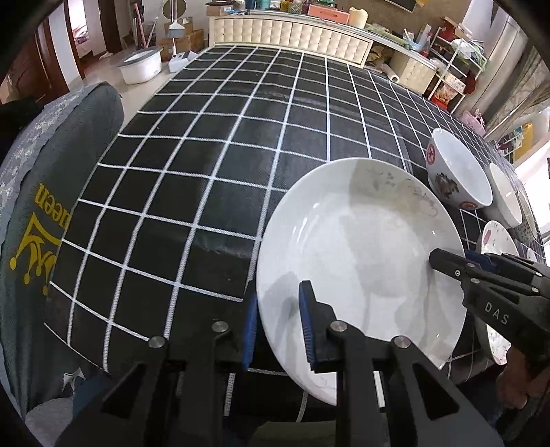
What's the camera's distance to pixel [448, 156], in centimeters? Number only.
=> 19.0
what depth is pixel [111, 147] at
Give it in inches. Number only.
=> 6.7
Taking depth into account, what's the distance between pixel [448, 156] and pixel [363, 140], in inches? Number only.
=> 4.8
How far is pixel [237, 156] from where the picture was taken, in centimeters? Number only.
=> 17.9
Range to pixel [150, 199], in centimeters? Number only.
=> 15.1
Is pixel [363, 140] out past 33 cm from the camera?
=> No.
